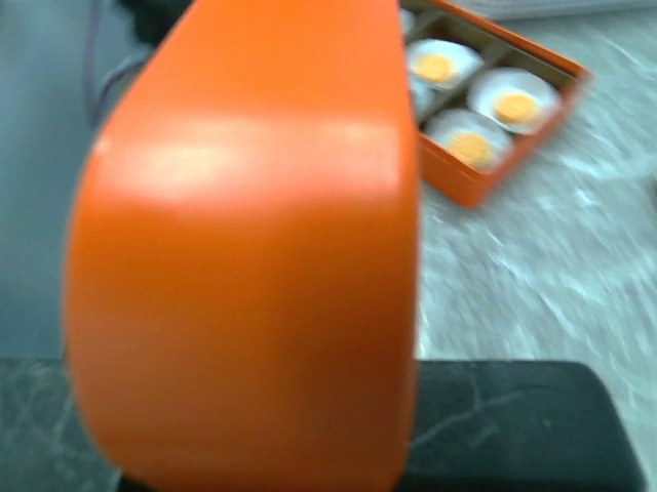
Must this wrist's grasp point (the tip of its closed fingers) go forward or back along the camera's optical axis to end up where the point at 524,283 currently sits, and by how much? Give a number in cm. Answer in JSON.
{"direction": "forward", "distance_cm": 24.0}

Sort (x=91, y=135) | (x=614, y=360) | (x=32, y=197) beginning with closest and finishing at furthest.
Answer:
(x=614, y=360), (x=32, y=197), (x=91, y=135)

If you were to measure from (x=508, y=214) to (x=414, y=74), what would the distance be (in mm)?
222

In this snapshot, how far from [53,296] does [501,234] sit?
47.4 centimetres

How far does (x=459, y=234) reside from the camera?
42.0cm

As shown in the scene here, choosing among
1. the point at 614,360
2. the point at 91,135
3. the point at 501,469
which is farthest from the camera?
the point at 91,135

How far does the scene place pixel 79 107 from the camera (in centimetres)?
55.7

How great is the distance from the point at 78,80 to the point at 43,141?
11.9 cm

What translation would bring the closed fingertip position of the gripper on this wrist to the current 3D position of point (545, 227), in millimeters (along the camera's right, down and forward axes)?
(222, -36, 266)

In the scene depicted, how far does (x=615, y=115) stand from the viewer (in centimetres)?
47.7

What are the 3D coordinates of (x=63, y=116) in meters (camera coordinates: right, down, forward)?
(-0.378, -0.177, 0.552)

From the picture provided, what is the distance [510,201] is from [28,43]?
75.8cm

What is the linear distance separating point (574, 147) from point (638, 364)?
0.803 ft

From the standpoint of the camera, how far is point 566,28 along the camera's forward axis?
1.822 ft

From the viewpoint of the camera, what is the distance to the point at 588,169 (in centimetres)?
44.4

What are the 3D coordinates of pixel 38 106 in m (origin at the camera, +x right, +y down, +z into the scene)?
(-0.422, -0.195, 0.565)

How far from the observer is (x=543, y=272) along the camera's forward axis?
0.393 meters

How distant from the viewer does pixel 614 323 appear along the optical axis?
1.197ft

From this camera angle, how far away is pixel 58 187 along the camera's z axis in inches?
19.35

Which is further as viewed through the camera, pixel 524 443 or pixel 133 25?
pixel 133 25

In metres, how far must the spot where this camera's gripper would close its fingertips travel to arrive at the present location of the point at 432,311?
0.258

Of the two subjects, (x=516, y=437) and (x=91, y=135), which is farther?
(x=91, y=135)

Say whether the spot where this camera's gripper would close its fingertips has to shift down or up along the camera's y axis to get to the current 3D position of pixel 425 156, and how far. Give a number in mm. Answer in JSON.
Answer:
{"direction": "up", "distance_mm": 111}

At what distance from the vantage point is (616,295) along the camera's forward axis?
14.82 inches

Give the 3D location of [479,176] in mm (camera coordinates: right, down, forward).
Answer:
(138, -65, 387)

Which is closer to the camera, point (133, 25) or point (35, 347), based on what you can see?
point (35, 347)

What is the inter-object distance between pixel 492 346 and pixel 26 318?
465 millimetres
